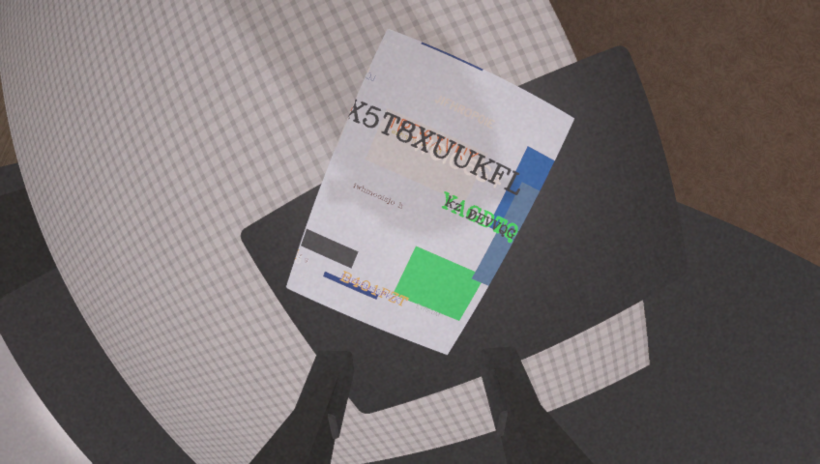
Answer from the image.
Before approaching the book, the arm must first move 0.8cm right and 2.3cm up.
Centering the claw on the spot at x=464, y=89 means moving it 3.6cm right and 10.0cm up.
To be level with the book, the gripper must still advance 17.6cm.
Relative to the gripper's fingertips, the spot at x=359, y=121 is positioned 4.0cm left, 7.7cm up and 17.7cm forward.
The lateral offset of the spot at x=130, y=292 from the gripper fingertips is 36.3cm left.
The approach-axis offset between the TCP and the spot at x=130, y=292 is 23.4cm.
